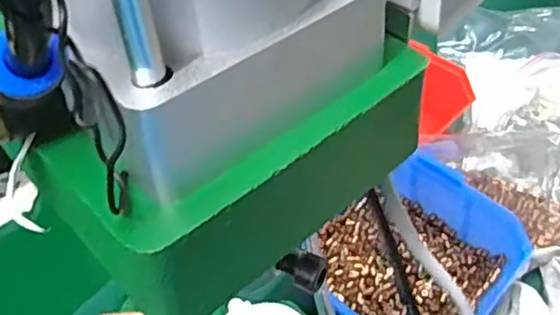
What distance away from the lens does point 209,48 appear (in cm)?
13.3

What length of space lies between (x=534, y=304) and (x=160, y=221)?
14.13 inches

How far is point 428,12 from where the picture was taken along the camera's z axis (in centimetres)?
17.2

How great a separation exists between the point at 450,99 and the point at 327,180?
40.4 centimetres

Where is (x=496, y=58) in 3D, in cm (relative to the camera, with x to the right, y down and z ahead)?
(22.9, -10.4, 63.0)

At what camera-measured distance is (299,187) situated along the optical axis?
15.7 centimetres

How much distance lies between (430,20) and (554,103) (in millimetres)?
405

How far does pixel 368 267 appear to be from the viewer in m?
0.437

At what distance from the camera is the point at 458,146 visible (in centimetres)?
45.2

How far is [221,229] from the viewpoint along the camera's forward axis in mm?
143

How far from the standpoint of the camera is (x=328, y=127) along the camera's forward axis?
154mm

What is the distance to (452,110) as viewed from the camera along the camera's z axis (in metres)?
0.541

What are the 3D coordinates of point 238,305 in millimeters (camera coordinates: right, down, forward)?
(-18, 68, 306)

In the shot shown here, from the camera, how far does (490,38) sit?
65.6 centimetres

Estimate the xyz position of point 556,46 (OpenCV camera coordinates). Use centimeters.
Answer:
(30.1, -12.1, 64.0)
